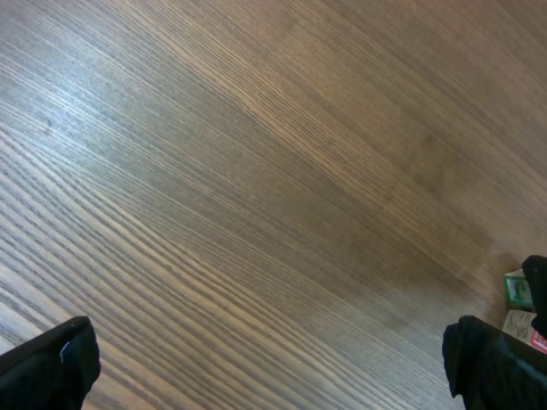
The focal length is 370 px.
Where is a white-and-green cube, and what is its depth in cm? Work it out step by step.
Location: (515, 280)
Opposite edges: (512, 272), (521, 306)
Size in pixels = √((521 − 512)² + (306 − 272)²) = 35 px
Actual size ≈ 3.4 cm
Distance from the camera = focal length × actual size / size in pixels = 370 × 3.4 / 35 = 35.9 cm
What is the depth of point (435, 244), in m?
0.350
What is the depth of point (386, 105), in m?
0.349
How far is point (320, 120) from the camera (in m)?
0.327
